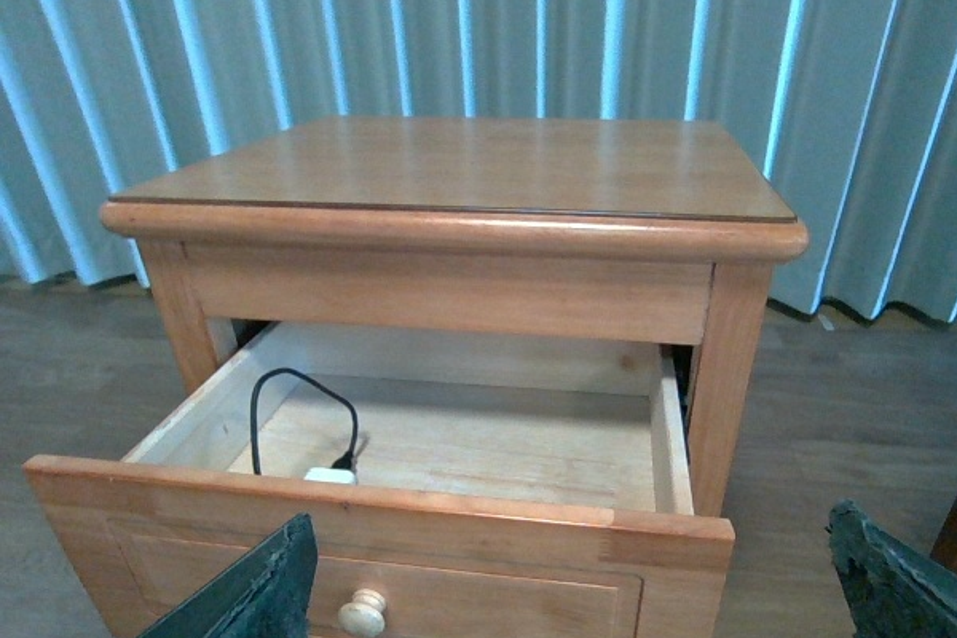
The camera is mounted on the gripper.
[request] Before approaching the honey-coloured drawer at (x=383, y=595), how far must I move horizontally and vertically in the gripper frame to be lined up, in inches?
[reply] Left: 3in; down: 8in
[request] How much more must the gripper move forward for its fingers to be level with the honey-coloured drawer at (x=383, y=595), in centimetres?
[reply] 16cm
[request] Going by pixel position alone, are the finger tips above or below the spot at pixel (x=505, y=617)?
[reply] Above
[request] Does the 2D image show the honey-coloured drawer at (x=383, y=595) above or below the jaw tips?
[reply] Below
